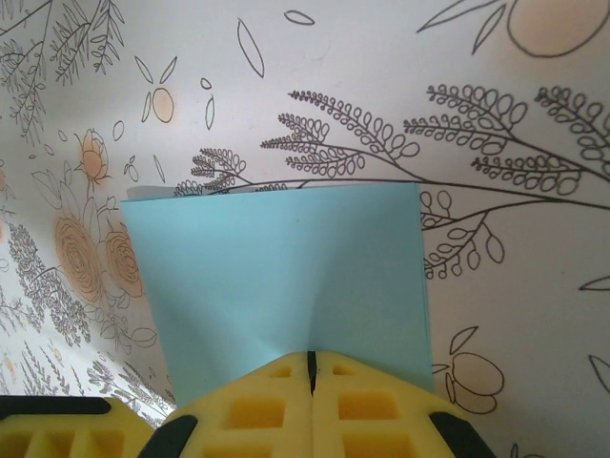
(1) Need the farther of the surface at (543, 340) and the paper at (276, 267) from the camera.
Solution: the paper at (276, 267)
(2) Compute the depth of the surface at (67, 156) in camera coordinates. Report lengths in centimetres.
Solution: ~14.1 cm
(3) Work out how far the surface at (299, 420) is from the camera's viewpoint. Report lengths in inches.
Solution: ~2.4 in
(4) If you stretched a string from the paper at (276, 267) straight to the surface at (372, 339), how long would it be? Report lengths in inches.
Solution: ~1.1 in
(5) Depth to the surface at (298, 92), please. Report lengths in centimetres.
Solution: ~7.6 cm
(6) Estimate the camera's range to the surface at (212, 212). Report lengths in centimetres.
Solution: ~9.9 cm
